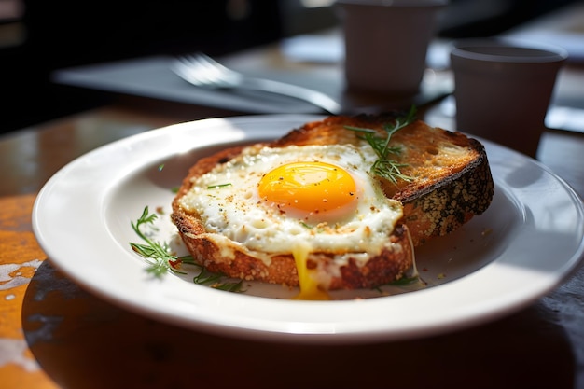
Operator: If you measured from the camera, would the point at (193,210) or the white disposable cup located at (505,90) be closer? Tell me briefly.
Robot: The point at (193,210), I think.
Operator: What's the distance to the metal fork from the camera position? I need it in centimeters. A rough figure will do. Tell me briefly.
Robot: Around 67 cm.
Operator: Range to the fried egg? I need it in centimeters. A rough figure will do. Tell me briefly.
Robot: Close to 40 cm.
Operator: farther from camera: the point at (15,174) or the point at (99,331)? Answer in a sentence.
Robot: That would be the point at (15,174).
Operator: I want to know how far the point at (154,168) is from the camera. I need it in centimeters. A rough figure will do. Tell me briefly.
Robot: 47 cm, roughly.
Operator: Measure the straight-line distance from the white disposable cup located at (505,90) to the metal fork located at (234,79). I need it in centimeters. A rough figure will do. Tell me briefly.
Robot: Somewhere around 23 cm.
Operator: How far would I have to move to get from the fried egg located at (297,206) to the point at (154,168) in a straight line? I need it in centimeters. A rough figure will do. Tell me briefly.
Robot: About 10 cm apart.
Operator: Next, the distance between the point at (193,210) and the point at (15,174). I need it in centimeters. A rough figure will do. Tell me briefly.
Robot: Roughly 15 cm.
